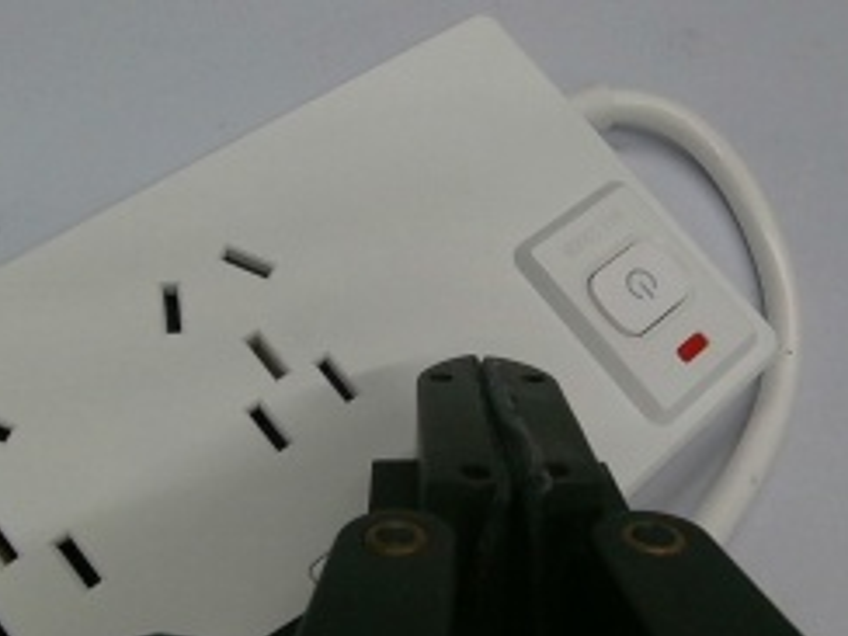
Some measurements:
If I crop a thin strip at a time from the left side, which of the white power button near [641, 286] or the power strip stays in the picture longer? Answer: The white power button
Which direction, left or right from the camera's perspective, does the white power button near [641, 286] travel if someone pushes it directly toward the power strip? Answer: Left
